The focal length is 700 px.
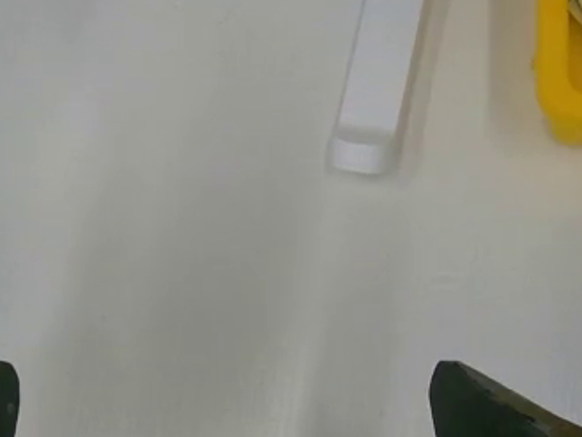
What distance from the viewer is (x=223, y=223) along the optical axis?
0.366 metres

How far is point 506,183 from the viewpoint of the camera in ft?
1.134

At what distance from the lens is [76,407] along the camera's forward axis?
0.350m

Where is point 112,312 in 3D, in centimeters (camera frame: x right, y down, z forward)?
(-9.5, 5.0, 36.2)

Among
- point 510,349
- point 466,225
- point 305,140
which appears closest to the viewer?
point 510,349

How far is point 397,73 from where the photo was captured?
0.353 meters

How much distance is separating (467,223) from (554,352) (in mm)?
72

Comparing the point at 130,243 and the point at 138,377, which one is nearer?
the point at 138,377

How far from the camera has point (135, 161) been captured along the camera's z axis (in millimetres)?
386

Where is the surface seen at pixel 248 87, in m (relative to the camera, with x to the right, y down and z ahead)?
(-0.024, -0.071, 0.387)

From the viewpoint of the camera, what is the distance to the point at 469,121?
35.8cm

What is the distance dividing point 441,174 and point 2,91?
0.864ft

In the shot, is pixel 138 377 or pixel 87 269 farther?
pixel 87 269

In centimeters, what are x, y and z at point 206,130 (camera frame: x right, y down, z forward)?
(-4.7, -4.8, 38.4)

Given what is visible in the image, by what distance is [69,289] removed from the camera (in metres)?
0.370

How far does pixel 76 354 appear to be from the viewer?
1.176 feet

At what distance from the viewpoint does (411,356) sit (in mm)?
329

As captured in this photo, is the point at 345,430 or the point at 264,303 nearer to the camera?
the point at 345,430

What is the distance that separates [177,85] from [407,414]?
217 millimetres

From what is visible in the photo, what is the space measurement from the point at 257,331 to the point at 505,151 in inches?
5.92

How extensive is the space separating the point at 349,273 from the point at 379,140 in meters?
0.066

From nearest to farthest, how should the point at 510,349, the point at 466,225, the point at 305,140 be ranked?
the point at 510,349, the point at 466,225, the point at 305,140

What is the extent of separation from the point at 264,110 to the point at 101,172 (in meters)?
0.097
